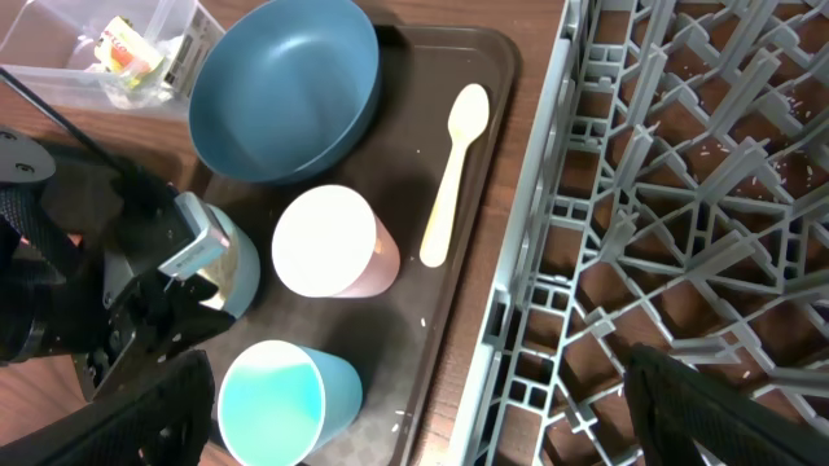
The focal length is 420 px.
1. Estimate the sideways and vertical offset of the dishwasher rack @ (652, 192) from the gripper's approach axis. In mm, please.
Right 170 millimeters; down 27 millimeters.
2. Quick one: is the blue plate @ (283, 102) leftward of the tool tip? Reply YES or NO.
YES.
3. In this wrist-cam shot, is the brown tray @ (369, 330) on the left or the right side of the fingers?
Left.
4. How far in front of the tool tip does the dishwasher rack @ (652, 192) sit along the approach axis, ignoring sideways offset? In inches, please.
8.3 inches.
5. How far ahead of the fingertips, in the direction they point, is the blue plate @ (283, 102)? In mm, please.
377 millimeters.
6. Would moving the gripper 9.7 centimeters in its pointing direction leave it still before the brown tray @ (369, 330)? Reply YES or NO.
YES.
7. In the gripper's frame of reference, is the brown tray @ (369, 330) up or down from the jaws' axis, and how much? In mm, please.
Down 145 millimeters.
